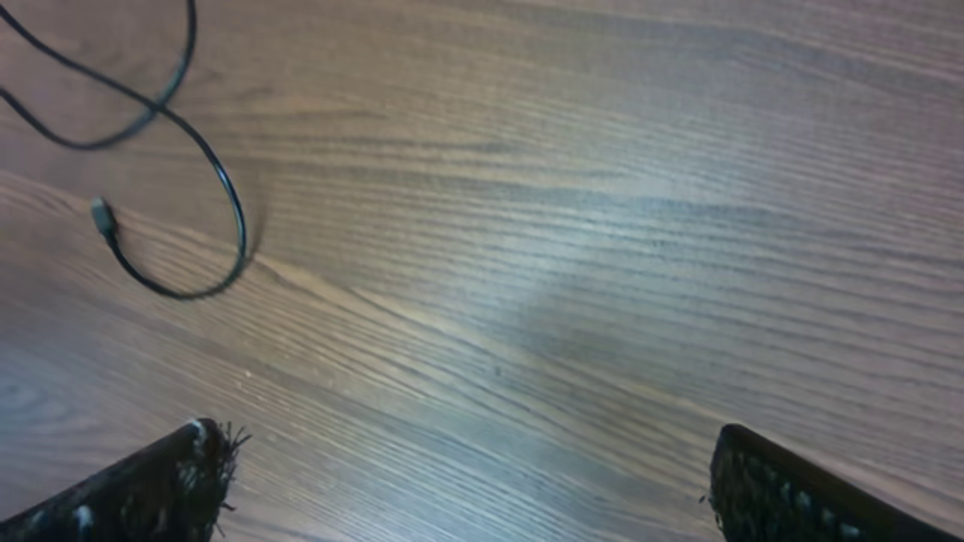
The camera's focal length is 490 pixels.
- Tell me whether the small plug @ column 106, row 223 sits left of the fingers.
- Yes
- would 100 millimetres of forward travel leave the gripper short of the small plug @ column 106, row 223
- Yes
